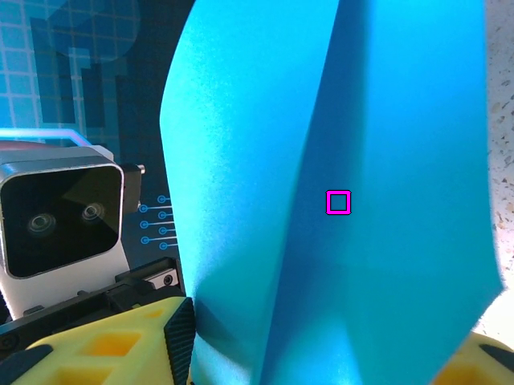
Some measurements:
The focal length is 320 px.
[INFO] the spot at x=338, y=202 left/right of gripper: right
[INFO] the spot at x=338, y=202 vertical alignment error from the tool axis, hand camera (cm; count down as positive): -4.5
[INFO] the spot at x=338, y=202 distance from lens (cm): 5.8
